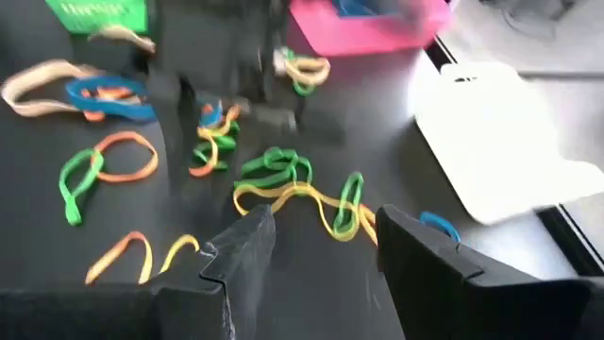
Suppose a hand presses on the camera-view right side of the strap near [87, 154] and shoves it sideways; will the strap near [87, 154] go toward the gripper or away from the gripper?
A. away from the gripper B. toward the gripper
A
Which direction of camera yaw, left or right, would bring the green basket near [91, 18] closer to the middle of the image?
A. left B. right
A
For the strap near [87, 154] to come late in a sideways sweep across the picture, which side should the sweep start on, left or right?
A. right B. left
A
